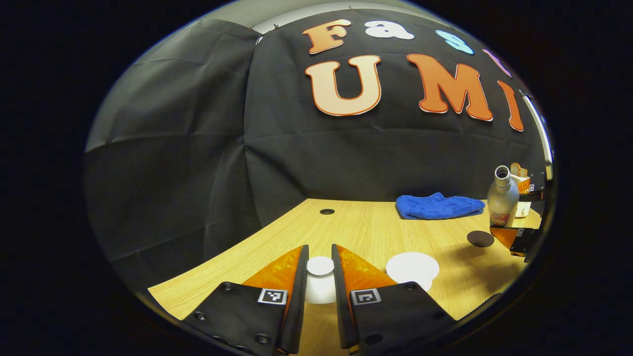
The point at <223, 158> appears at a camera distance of 541 millimetres.
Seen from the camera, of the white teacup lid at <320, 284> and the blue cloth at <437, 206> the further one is the blue cloth.
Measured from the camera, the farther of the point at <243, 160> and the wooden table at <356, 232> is the point at <243, 160>.
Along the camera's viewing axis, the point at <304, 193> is 710 millimetres out.
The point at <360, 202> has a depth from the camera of 644 millimetres.
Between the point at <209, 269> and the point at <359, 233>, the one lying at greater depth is the point at <359, 233>.
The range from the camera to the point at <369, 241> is 352 millimetres.
